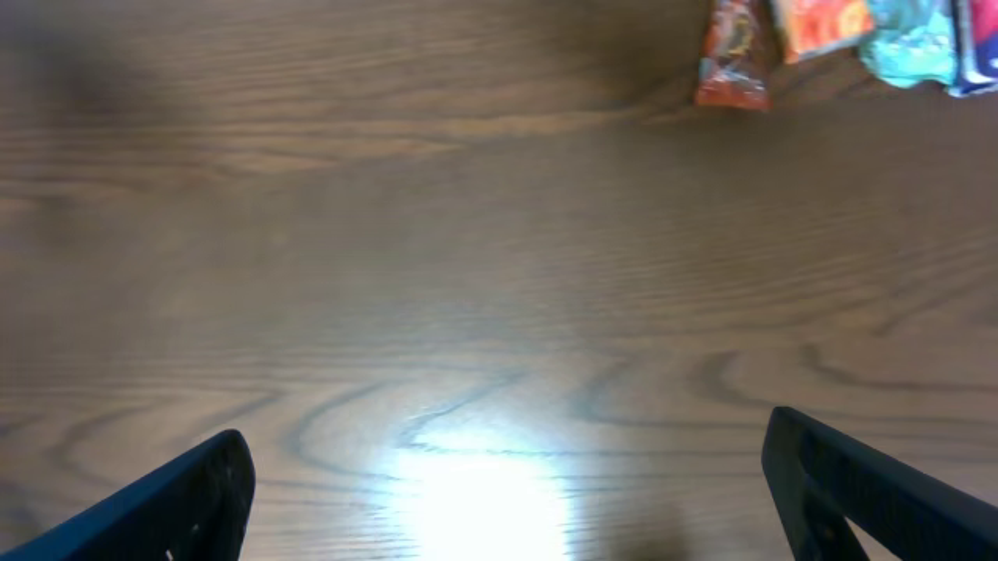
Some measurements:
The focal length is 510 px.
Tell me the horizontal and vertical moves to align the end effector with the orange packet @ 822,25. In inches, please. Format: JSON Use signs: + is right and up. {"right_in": 8.9, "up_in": 3.4}
